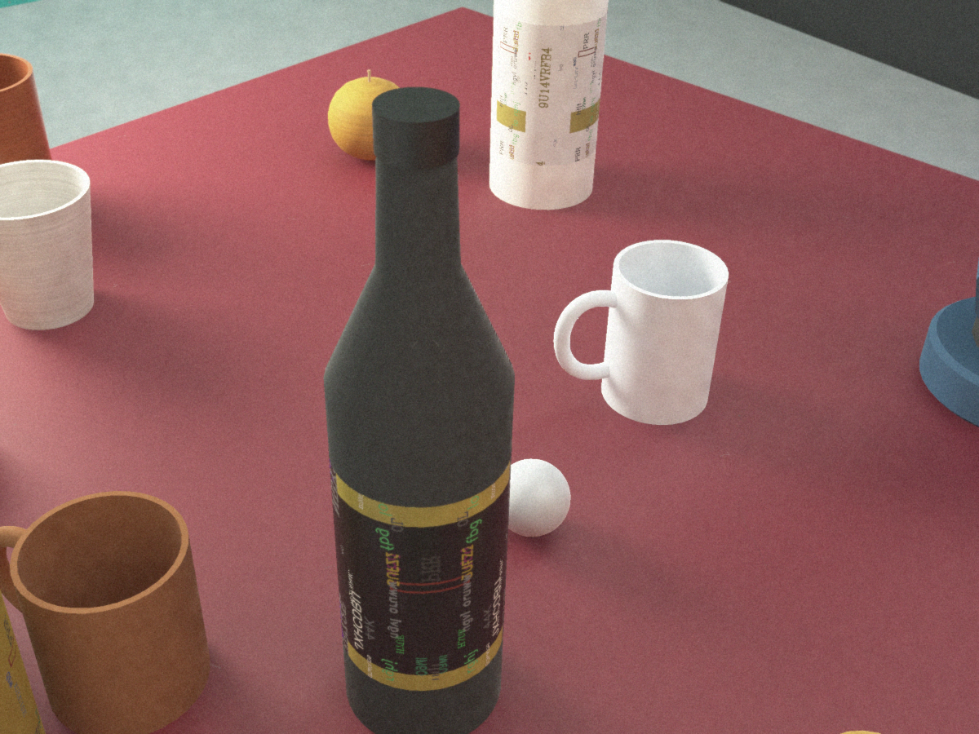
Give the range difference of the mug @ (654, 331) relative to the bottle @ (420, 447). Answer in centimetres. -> approximately 26.5 cm
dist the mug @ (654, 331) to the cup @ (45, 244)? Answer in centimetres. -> approximately 39.9 cm
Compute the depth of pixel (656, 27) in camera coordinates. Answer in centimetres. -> approximately 318.9 cm
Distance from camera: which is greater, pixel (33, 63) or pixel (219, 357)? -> pixel (33, 63)
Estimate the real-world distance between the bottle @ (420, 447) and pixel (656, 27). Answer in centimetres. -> approximately 294.4 cm
